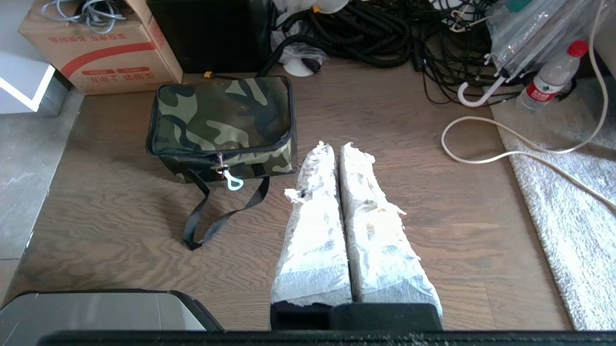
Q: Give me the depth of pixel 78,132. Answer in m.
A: 0.897
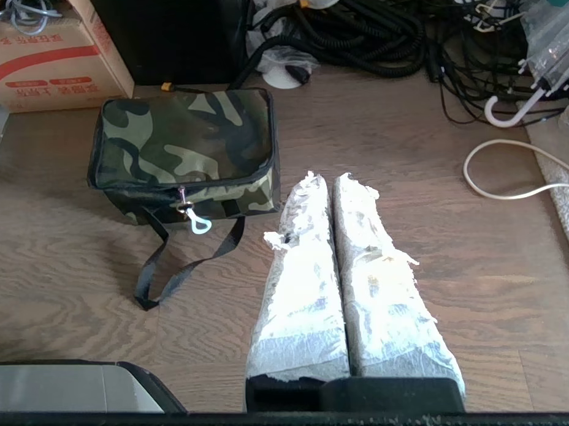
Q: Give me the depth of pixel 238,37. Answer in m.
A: 0.885
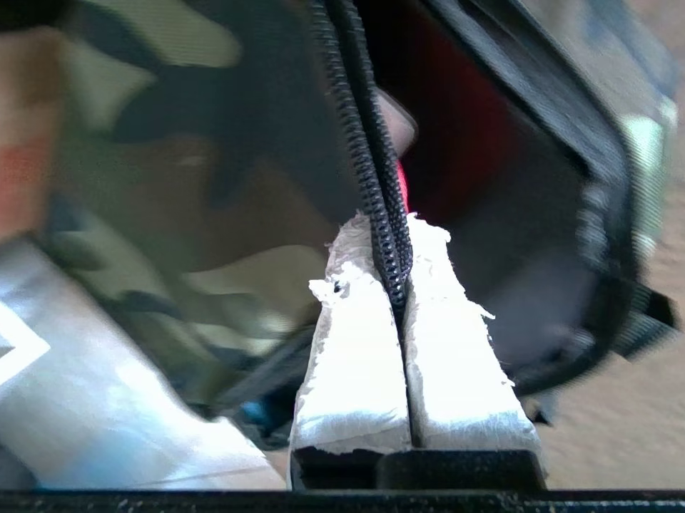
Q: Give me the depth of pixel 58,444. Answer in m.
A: 1.210
